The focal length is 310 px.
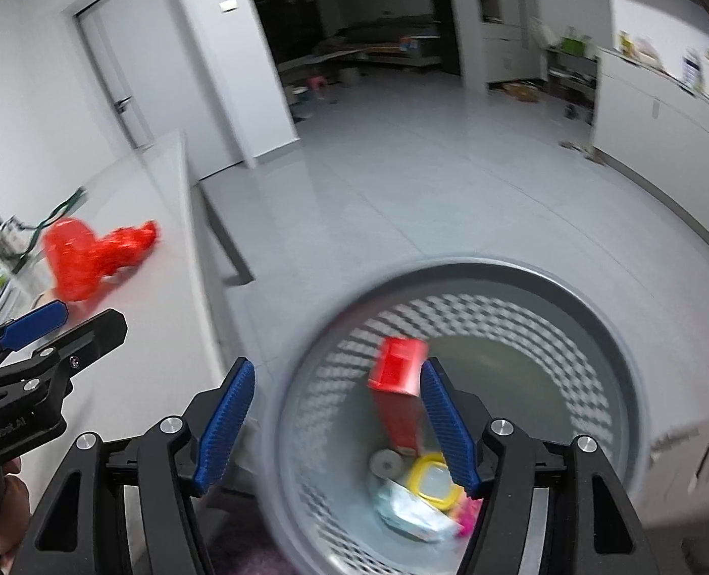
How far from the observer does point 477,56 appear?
2.322m

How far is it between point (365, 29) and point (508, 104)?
3.690 m

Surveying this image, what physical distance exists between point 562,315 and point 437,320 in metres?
0.115

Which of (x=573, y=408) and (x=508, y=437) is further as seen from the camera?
(x=573, y=408)

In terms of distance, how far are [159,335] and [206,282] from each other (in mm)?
73

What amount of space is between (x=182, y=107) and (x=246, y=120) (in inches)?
21.88

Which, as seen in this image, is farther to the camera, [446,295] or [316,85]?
[316,85]

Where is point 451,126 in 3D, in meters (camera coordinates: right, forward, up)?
(0.754, 2.062, 1.223)

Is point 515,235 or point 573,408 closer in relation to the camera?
point 573,408

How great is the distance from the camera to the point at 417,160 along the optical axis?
1777 mm

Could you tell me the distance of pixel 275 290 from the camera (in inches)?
50.08

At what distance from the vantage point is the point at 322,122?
101.04 inches

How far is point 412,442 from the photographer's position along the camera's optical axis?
31.6 cm

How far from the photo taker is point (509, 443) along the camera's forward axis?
66 millimetres

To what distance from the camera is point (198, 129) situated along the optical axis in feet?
6.552

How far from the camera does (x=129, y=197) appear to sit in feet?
1.510

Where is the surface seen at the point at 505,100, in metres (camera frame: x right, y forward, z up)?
(1.532, 2.424, 1.869)

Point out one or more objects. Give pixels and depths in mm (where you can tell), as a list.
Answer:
- crumpled pale wrapper [411, 509]: 310 mm
- yellow-rimmed lid [432, 478]: 337 mm
- small red cardboard box [399, 378]: 233 mm
- grey disc [386, 463]: 355 mm
- round grey mesh wastebasket [512, 369]
